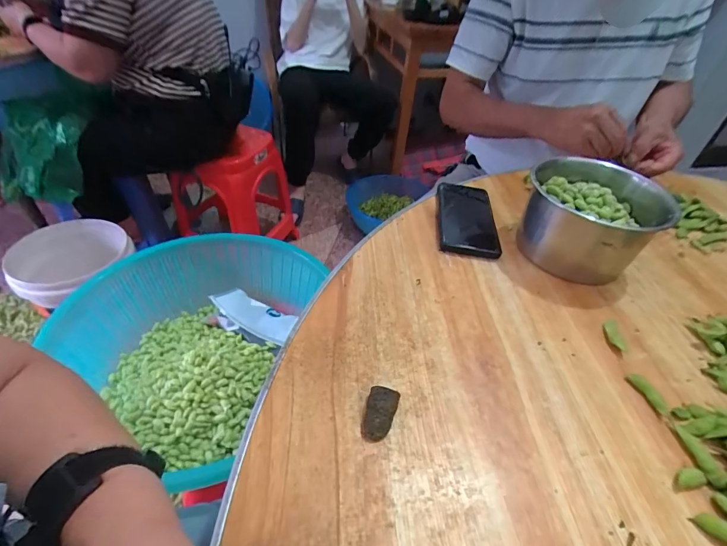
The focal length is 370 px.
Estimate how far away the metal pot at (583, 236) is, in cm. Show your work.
Opposite edges: (520, 220), (677, 220)
True span ≈ 19.1 cm
Apparent span = 677 - 520 = 157 px
Depth = focal length × true span / apparent span = 370 × 19.1 / 157 = 45.0 cm
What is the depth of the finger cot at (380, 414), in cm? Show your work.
Opposite edges: (387, 387), (369, 442)
True span ≈ 4.5 cm
Apparent span = √((387 - 369)² + (442 - 387)²) = 58 px
Depth = focal length × true span / apparent span = 370 × 4.5 / 58 = 28.7 cm
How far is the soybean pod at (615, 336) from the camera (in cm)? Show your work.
Opposite edges: (606, 320), (620, 352)
True span ≈ 3.5 cm
Apparent span = √((620 - 606)² + (352 - 320)²) = 35 px
Depth = focal length × true span / apparent span = 370 × 3.5 / 35 = 37.0 cm
